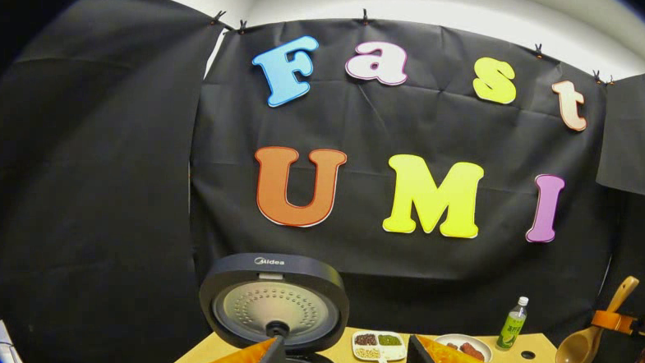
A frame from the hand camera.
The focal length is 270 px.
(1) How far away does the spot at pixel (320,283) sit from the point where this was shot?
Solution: 29.6 cm
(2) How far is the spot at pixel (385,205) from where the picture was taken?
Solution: 83.6 cm
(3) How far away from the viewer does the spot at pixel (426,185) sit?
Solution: 81.6 cm
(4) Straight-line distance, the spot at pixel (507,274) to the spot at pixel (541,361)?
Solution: 39.5 cm
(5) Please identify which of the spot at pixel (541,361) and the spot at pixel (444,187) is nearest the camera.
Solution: the spot at pixel (541,361)
